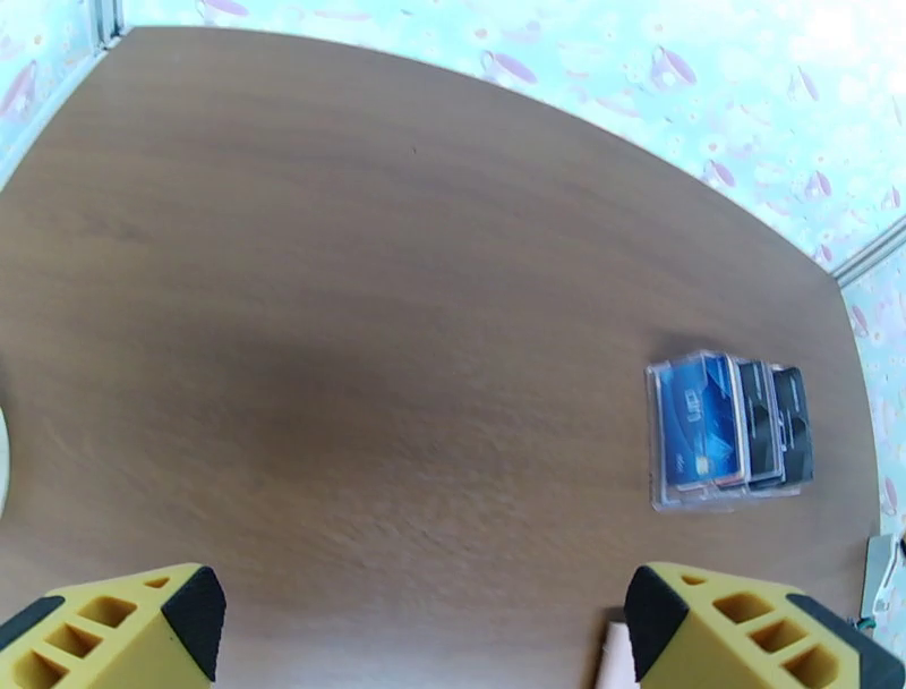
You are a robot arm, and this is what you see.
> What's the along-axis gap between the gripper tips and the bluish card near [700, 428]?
about 170 millimetres
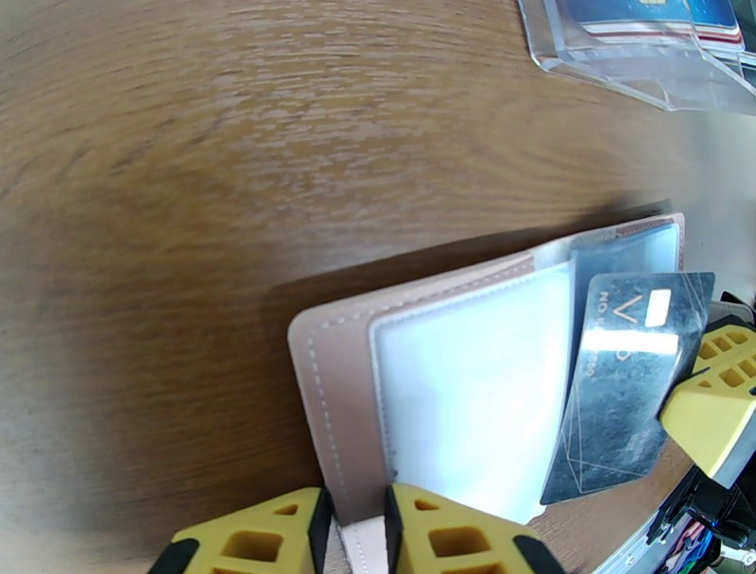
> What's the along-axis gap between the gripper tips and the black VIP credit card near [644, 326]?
about 21 millimetres
